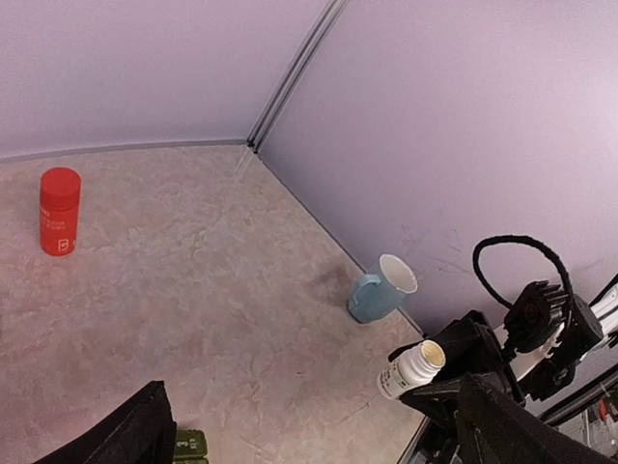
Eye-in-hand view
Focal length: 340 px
the orange bottle seen at <61, 183>-the pale blue mug seen at <380, 290> closer to camera	orange bottle
depth to the small white bottle seen at <415, 367> (inches)	8.1
the pale blue mug seen at <380, 290> real-world length (inches)	5.1
